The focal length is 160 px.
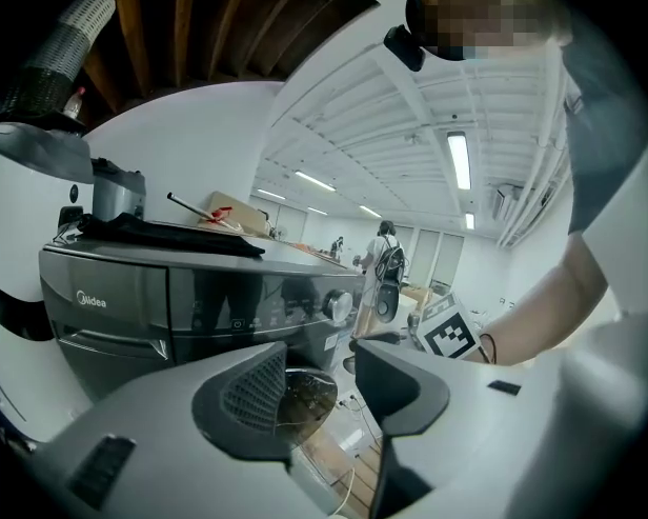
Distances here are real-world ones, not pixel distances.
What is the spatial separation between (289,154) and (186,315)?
3.876 meters

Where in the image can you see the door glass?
[305,396]

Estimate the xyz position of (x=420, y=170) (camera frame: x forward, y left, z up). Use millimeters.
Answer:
(2456, -1765, 1646)

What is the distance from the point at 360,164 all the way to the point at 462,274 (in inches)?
174.20

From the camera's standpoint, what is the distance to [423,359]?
0.069m

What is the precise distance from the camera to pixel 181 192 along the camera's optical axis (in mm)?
1018

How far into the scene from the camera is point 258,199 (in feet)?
19.615

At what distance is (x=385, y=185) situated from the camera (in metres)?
3.561

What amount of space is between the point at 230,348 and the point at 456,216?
512.6cm

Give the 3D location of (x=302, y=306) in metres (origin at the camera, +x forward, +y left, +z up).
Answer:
(0.261, 0.036, -0.080)

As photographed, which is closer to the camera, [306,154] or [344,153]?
[344,153]

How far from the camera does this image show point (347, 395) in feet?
3.619

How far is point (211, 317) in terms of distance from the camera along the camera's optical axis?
0.551ft

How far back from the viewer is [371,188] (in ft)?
12.921

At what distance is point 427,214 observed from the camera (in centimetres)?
412.5

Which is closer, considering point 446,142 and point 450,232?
point 446,142

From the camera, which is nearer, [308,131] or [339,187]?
[308,131]

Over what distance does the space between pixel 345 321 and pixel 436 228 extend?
6.113m
